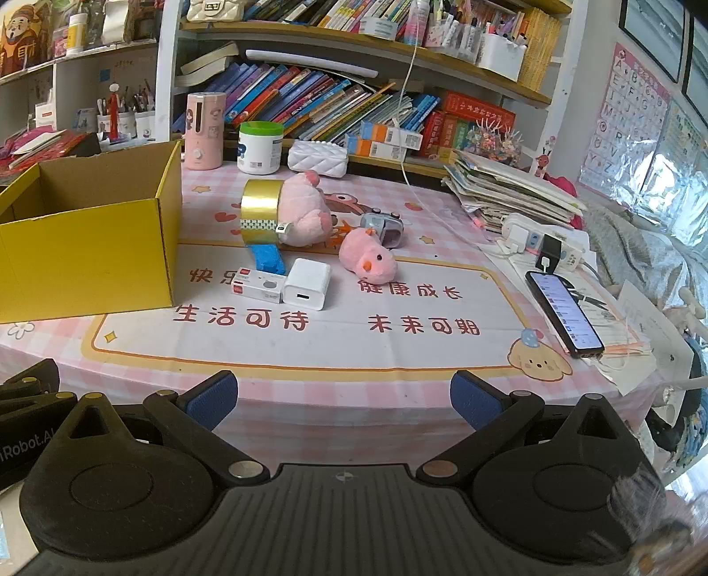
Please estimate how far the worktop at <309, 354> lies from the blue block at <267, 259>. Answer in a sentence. That's roughly 12.4 centimetres.
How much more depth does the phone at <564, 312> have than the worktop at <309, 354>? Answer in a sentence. It's 9.7 centimetres deeper.
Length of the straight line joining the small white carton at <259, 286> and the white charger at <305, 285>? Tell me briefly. ~4.9 centimetres
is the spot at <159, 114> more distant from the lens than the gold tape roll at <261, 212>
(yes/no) yes
